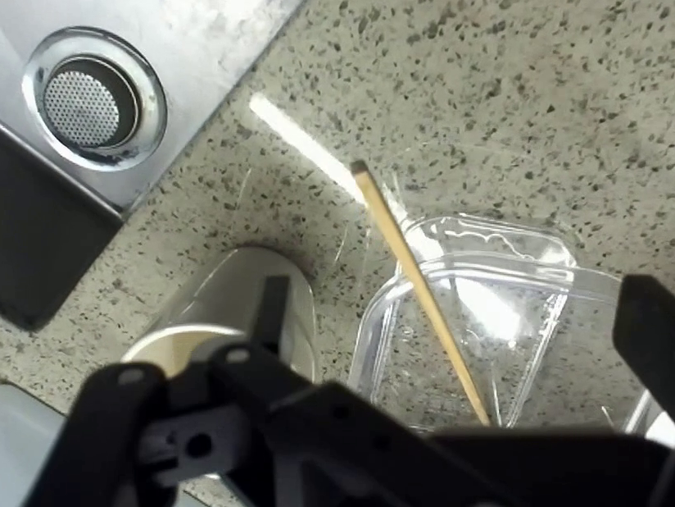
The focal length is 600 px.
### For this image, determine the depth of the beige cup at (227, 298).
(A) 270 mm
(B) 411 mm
A

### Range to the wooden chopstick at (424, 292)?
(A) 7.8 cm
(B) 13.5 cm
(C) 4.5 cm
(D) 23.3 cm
D

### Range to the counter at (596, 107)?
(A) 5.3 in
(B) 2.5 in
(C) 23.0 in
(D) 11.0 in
D

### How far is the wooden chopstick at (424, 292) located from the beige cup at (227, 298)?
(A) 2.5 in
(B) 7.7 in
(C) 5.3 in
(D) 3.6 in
D

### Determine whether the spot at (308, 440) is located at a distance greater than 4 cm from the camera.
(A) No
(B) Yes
B

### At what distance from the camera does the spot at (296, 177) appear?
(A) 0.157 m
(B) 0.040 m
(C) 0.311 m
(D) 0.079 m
C

